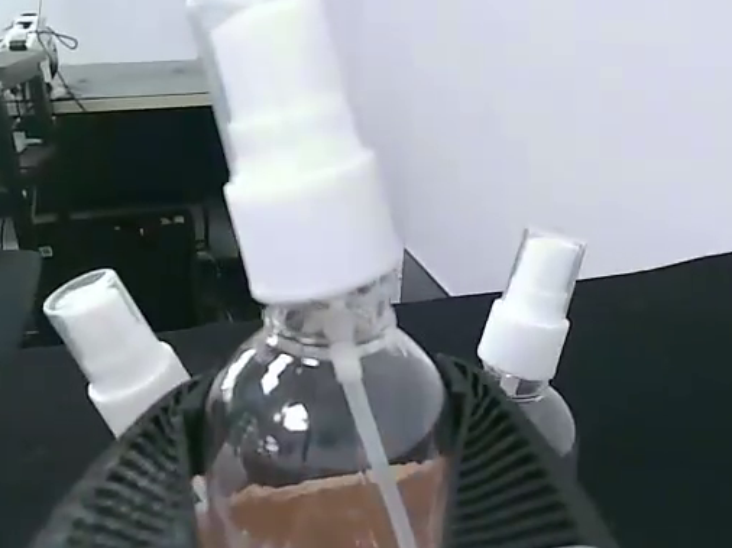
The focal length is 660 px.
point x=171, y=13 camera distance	188.1 centimeters
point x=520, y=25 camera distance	87.7 centimeters
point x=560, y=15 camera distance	78.0 centimeters
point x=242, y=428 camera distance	10.7 centimeters
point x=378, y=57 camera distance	148.7 centimeters
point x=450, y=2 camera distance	109.5 centimeters
